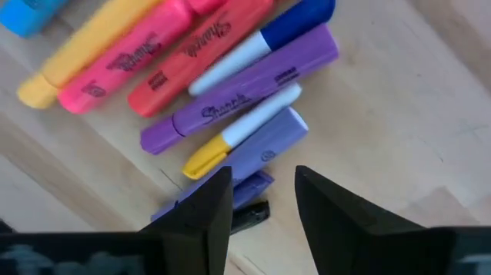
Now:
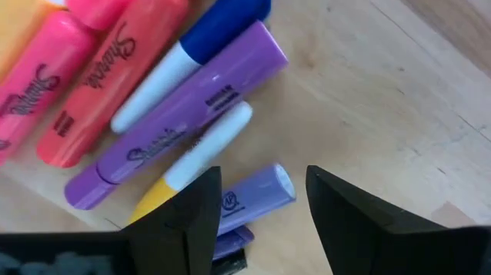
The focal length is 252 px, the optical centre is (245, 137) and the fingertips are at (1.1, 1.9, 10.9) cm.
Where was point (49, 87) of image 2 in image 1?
[151, 52]
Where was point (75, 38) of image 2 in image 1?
[182, 17]
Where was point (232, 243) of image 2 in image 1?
[256, 185]
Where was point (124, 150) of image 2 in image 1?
[199, 108]
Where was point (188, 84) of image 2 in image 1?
[261, 63]
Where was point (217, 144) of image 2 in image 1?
[269, 112]
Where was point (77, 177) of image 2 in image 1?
[153, 126]
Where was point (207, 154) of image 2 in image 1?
[259, 120]
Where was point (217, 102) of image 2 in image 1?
[282, 79]
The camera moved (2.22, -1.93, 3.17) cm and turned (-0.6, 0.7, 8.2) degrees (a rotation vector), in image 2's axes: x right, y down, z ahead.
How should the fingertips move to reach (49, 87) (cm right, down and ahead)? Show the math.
Same point in image 1: (151, 52)
Lens distortion: small
With the camera's turn undone = (151, 52) rotated by (0.6, -0.7, -8.2) degrees = (136, 63)
Parallax in x = 136 − 49 = 87 px
Pixels from centre = 136 − 245 = -109 px
Depth = (focal length × move right − pixels from centre × move ahead) / parallax = (252 × 2.22 − (-109) × 3.17) / 87 = (559.44 − (-345.53)) / 87 = 904.97 / 87 = 10.4 cm
Right of the camera = (x − centre x) × depth / focal length = (49 − 245) × 10.4 / 252 = -8.1 cm
Down from the camera = (y − centre y) × depth / focal length = (87 − 137) × 10.4 / 252 = -2.1 cm
From the fingertips = (right, down, depth) − fingertips = (-8.1, -2.1, 10.4) − (1.1, 1.9, 10.9) = (-9.2, -4.0, -0.5) cm
If I closed now, would that point be between the fingertips? no
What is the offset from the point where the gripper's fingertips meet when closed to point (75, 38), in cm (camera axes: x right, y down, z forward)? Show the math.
Same point in image 1: (182, 17)
Lens distortion: small
With the camera's turn undone = (182, 17) rotated by (0.6, -0.7, -8.2) degrees = (162, 24)
Parallax in x = 162 − 75 = 87 px
Pixels from centre = 162 − 245 = -83 px
Depth = (focal length × move right − pixels from centre × move ahead) / parallax = (252 × 2.22 − (-83) × 3.17) / 87 = (559.44 − (-263.11)) / 87 = 822.55 / 87 = 9.5 cm
Right of the camera = (x − centre x) × depth / focal length = (75 − 245) × 9.5 / 252 = -6.4 cm
Down from the camera = (y − centre y) × depth / focal length = (38 − 137) × 9.5 / 252 = -3.7 cm
From the fingertips = (right, down, depth) − fingertips = (-6.4, -3.7, 9.5) − (1.1, 1.9, 10.9) = (-7.5, -5.6, -1.4) cm
If I closed now, would that point be between the fingertips? no
